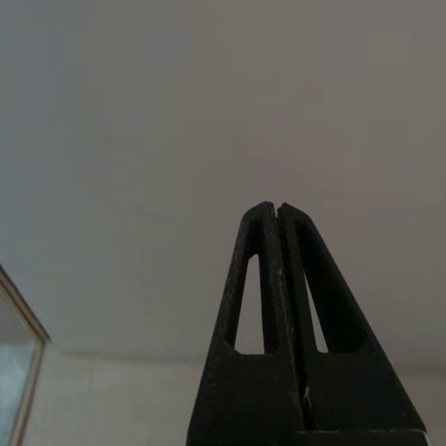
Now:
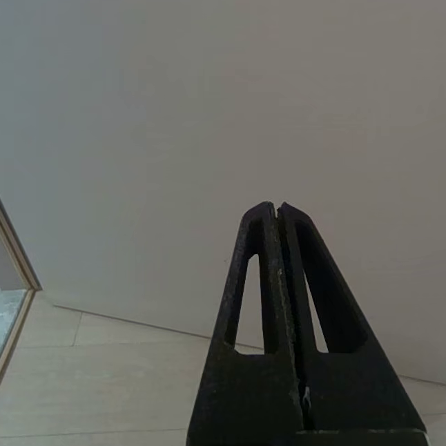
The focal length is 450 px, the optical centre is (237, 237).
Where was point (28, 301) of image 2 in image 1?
[39, 354]
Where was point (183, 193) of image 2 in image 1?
[172, 228]
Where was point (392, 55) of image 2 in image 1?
[350, 69]
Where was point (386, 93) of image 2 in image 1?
[351, 105]
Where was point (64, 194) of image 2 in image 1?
[58, 245]
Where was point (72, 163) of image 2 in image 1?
[61, 215]
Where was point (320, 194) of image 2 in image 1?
[305, 209]
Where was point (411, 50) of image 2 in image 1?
[368, 62]
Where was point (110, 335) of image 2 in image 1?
[124, 375]
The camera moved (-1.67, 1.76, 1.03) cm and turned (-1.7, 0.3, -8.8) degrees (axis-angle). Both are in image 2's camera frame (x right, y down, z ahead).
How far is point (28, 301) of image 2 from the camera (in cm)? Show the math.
Match in image 1: (39, 354)
Lens distortion: small
With the camera's turn undone = (39, 354) rotated by (1.7, -0.3, 8.8) degrees = (23, 309)
Disparity in y = 309 - 301 = 8 px, too small to triangulate
Depth ~ 105.3 cm
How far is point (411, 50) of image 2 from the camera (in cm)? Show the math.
Match in image 1: (368, 62)
Lens distortion: small
With the camera's turn undone = (368, 62) rotated by (1.7, -0.3, 8.8) degrees = (393, 69)
Disparity in y = 69 - 50 = 19 px
Pixels from centre = 69 - 237 = -168 px
Depth = (focal length * move down - pixels from centre * move ahead) / disparity = (450 * 1.76 - (-168) * 1.03) / 19 = (792 - (-173.04)) / 19 = 965.04 / 19 = 50.8 cm
